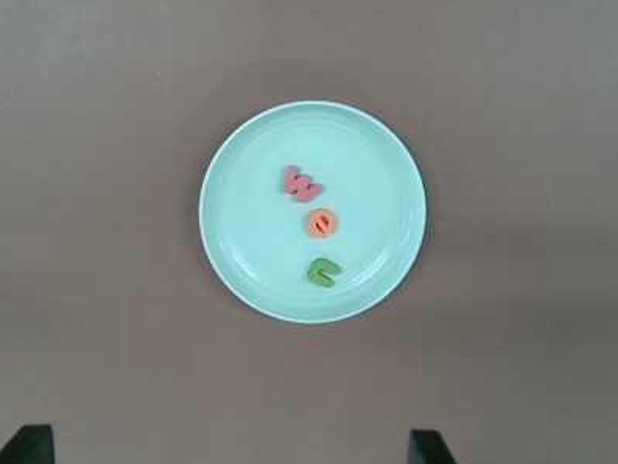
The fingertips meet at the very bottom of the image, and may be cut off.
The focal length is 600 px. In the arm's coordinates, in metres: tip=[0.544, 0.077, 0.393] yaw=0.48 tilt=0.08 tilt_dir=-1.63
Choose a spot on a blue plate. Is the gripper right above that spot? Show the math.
Blue plate: pixel (260, 245)
Where the gripper would land: (277, 209)
Gap right in the picture ≈ -0.016 m
Gap up in the picture ≈ -0.033 m
Picture right, in the arm's axes = (cos(yaw), sin(yaw)) = (cos(0.48), sin(0.48)) = (0.887, 0.462)
Picture up, in the arm's axes = (-sin(yaw), cos(yaw)) = (-0.462, 0.887)
Move = gap right × picture right + gap up × picture up = -0.016 × (0.887, 0.462) + (-0.033) × (-0.462, 0.887) = (0.001, -0.037) m
Goal = tip + move = (0.544, 0.077) + (0.001, -0.037) = (0.545, 0.040) m
Length of the move = √(0.001² + (-0.037)²) = 0.037 m
Lined up (within 0.02 m)? 0.037 ≥ 0.02, so no
